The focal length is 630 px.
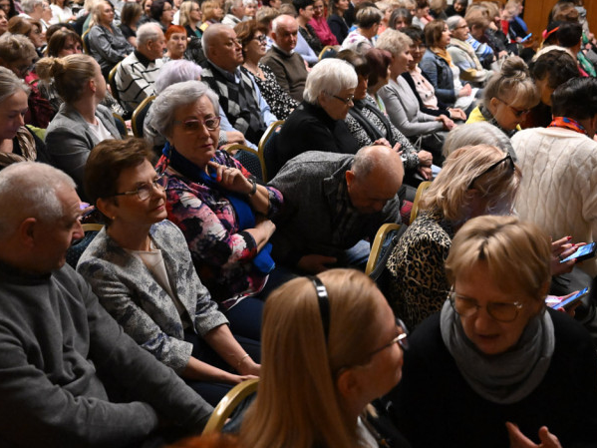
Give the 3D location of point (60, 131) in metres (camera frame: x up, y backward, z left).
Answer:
(0.46, -3.17, 1.18)

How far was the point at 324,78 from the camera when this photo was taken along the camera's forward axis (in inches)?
121

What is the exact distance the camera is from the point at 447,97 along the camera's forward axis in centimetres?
516

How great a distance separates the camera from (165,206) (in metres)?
2.17

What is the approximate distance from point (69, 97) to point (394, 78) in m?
2.16

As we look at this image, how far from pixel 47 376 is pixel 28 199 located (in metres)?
0.43

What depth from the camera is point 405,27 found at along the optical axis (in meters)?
5.62

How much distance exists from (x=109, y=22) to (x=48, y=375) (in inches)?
225

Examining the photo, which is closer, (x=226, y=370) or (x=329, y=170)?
(x=226, y=370)

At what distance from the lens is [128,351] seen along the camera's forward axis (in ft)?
5.79

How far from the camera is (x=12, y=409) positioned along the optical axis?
1.44m

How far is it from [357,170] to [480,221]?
0.86 m

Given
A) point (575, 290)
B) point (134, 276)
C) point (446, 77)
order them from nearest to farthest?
point (134, 276)
point (575, 290)
point (446, 77)

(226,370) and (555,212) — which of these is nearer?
(226,370)

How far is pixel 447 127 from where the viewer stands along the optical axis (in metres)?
4.49

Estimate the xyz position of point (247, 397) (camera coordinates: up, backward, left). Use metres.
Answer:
(-0.43, -1.60, 0.13)

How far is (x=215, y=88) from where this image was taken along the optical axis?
4.00 m

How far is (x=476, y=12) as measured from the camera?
7194 millimetres

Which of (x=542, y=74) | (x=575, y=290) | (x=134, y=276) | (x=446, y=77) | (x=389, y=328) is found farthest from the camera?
(x=446, y=77)

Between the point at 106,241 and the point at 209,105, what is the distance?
0.76 meters

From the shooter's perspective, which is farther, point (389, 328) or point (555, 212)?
point (555, 212)

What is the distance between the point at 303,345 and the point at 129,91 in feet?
13.1

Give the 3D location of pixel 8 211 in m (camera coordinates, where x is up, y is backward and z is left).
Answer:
(0.03, -1.52, 0.68)
